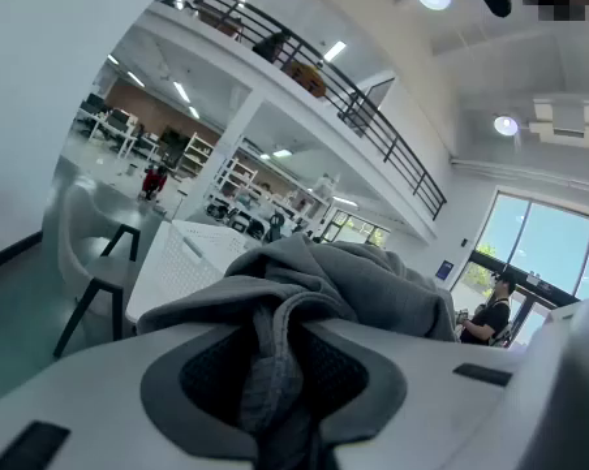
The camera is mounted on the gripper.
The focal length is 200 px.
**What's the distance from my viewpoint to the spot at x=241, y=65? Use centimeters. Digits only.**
224.5

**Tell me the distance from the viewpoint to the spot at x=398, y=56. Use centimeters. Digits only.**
303.2

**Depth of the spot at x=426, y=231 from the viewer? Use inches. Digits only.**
186.4

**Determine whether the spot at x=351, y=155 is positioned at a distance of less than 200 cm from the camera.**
no

